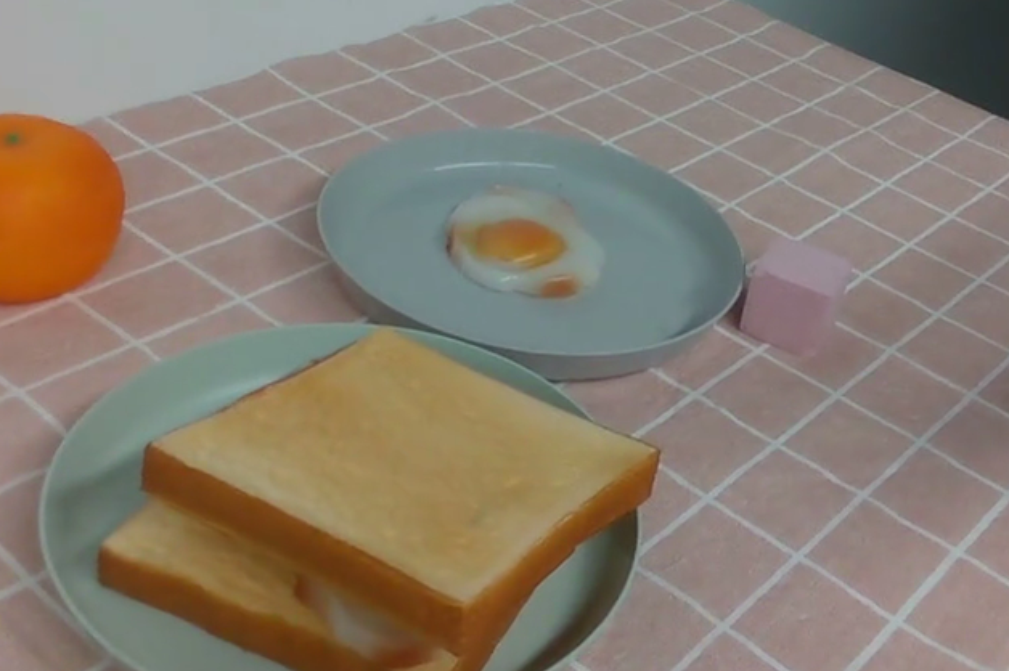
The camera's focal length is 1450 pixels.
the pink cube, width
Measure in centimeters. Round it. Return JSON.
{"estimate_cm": 4}
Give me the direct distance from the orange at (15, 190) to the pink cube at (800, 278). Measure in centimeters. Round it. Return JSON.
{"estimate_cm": 31}
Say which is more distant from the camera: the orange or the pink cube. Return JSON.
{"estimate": "pink cube"}
